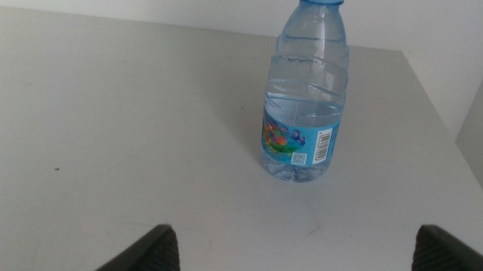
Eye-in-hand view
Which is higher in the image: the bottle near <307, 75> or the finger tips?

The bottle near <307, 75>.

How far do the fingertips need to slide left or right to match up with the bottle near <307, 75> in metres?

0.014 m to the right.

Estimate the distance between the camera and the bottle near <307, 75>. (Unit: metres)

~0.285 m.

